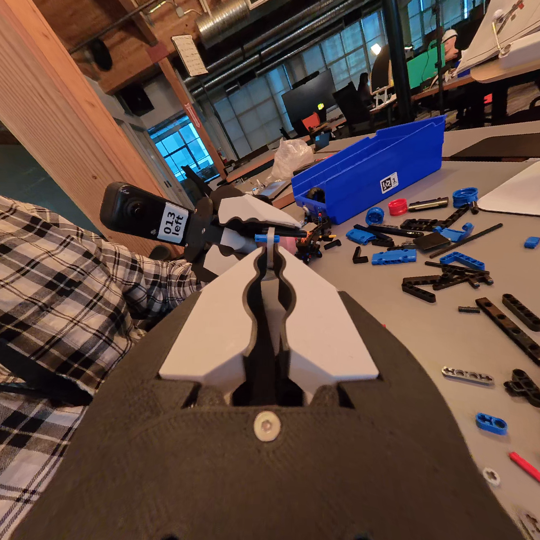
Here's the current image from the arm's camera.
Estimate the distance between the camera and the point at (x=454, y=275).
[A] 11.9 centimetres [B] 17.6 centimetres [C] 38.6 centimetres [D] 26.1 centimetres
[D]
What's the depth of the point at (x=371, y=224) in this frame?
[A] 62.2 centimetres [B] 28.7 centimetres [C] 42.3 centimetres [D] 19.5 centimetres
[C]
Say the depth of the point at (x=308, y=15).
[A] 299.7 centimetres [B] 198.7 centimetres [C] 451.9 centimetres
[C]
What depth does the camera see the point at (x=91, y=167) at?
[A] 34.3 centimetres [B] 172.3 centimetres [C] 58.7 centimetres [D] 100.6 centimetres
[C]
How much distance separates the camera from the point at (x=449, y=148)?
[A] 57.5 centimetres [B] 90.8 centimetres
[A]
